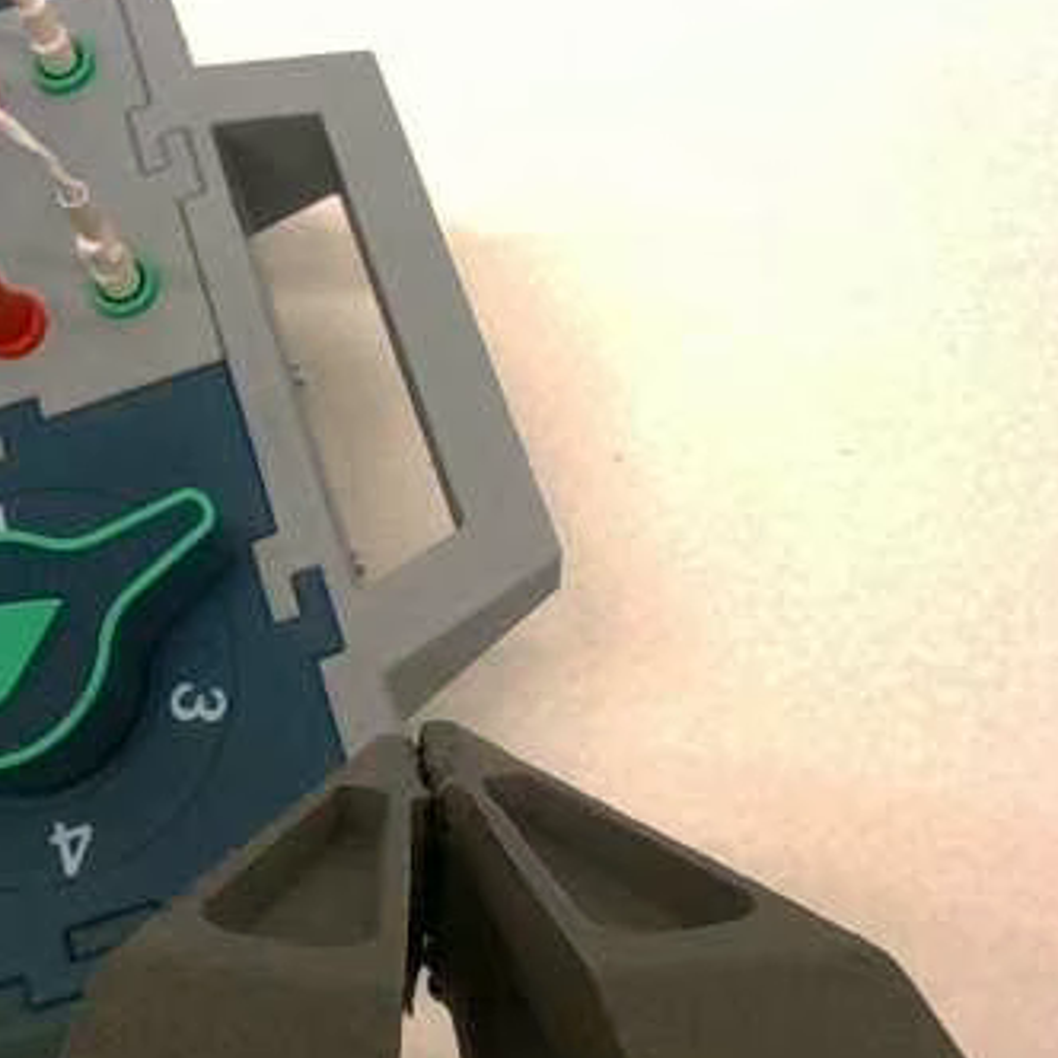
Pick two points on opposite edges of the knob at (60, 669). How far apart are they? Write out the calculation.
True size ≈ 4.1 cm
Edges: (31, 534), (83, 774)
Size in the image = √((83 - 31)² + (774 - 534)²) = 246 px
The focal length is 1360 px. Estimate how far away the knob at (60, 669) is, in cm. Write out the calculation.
Depth = focal length × true size / size in the image = 1360 × 4.1 / 246 = 22.7 cm
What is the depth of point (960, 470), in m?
0.32
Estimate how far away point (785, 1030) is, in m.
0.08
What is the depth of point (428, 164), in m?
0.37
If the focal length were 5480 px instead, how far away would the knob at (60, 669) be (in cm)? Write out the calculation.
Depth = focal length × true size / size in the image = 5480 × 4.1 / 246 = 91.3 cm
